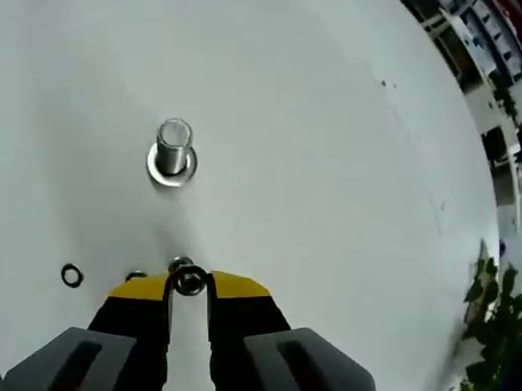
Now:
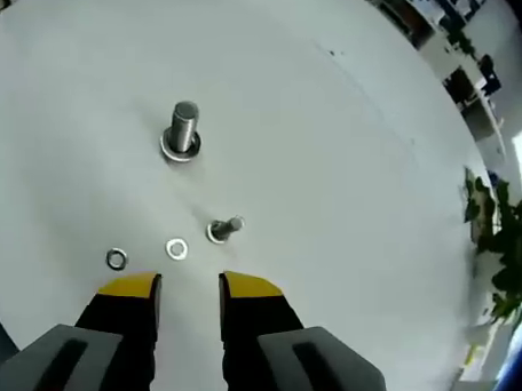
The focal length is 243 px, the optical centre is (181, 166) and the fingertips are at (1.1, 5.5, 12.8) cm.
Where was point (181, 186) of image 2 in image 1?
[162, 215]
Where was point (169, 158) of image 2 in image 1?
[156, 180]
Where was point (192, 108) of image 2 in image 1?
[182, 133]
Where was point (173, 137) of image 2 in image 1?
[161, 159]
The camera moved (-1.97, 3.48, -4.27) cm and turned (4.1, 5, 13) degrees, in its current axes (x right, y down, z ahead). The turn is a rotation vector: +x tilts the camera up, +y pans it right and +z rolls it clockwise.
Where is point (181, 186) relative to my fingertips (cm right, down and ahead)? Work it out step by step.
Same point in image 1: (162, 215)
Lens distortion: small
Without the rotation = (162, 215) rotated by (-4.1, -5, -13) degrees = (154, 239)
Parallax in y = 239 − 186 = 53 px
Pixels from centre = 239 − 166 = 73 px
Depth = (focal length × move down − pixels from centre × move ahead) ÷ parallax = (243 × 3.48 − 73 × (-4.27)) ÷ 53 = (845.64 − (-311.71)) ÷ 53 = 1157.35 ÷ 53 = 21.8 cm
Right of the camera = (x − centre x) × depth ÷ focal length = (181 − 181) × 21.8 ÷ 243 = 0.0 cm
Down from the camera = (y − centre y) × depth ÷ focal length = (186 − 166) × 21.8 ÷ 243 = 1.8 cm
From the fingertips = (right, down, depth) − fingertips = (0.0, 1.8, 21.8) − (1.1, 5.5, 12.8) = (-1.1, -3.7, 9.0) cm
Is that point where the fingertips would close? no
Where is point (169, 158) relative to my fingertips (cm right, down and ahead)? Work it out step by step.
Same point in image 1: (156, 180)
Lens distortion: small
Without the rotation = (156, 180) rotated by (-4.1, -5, -13) degrees = (140, 206)
Parallax in y = 206 − 158 = 48 px
Pixels from centre = 206 − 166 = 40 px
Depth = (focal length × move down − pixels from centre × move ahead) ÷ parallax = (243 × 3.48 − 40 × (-4.27)) ÷ 48 = (845.64 − (-170.8)) ÷ 48 = 1016.44 ÷ 48 = 21.2 cm
Right of the camera = (x − centre x) × depth ÷ focal length = (169 − 181) × 21.2 ÷ 243 = -1.0 cm
Down from the camera = (y − centre y) × depth ÷ focal length = (158 − 166) × 21.2 ÷ 243 = -0.7 cm
From the fingertips = (right, down, depth) − fingertips = (-1.0, -0.7, 21.2) − (1.1, 5.5, 12.8) = (-2.1, -6.2, 8.4) cm
Is that point where the fingertips would close? no
